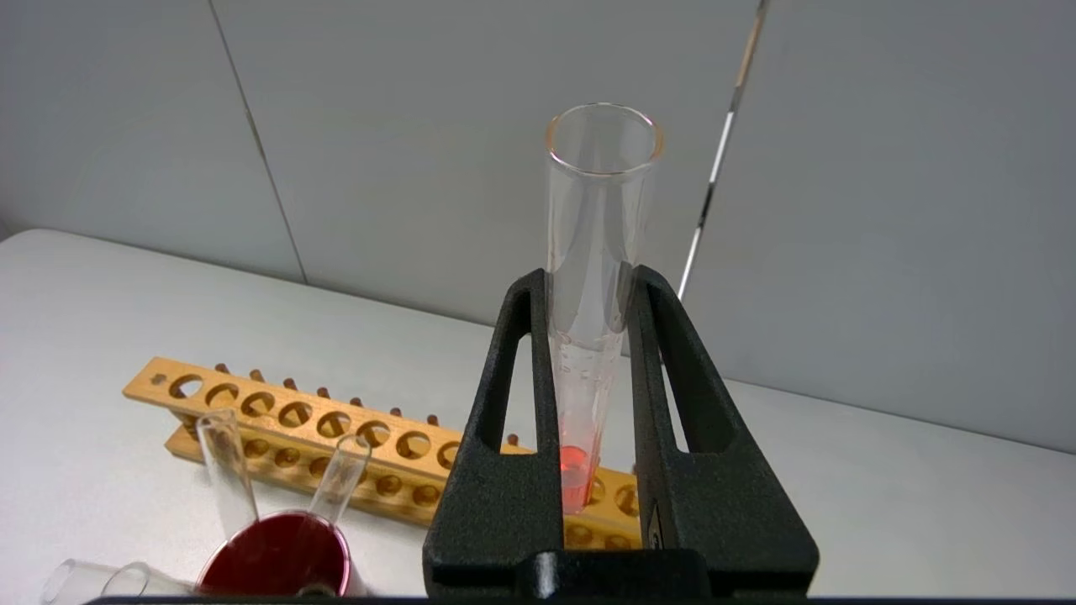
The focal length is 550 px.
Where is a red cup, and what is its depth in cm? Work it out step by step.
Position in the image: (286, 557)
Edges: (214, 553), (349, 553)
Size in pixels = 349 - 214 = 135 px
True size: about 7.4 cm
Distance = focal length * true size / size in pixels = 550 * 7.4 / 135 = 30.1 cm
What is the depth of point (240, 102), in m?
0.470
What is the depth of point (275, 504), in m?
0.421
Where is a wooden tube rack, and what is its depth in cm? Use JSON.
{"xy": [292, 421], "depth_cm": 38.9}
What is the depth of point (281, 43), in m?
0.423
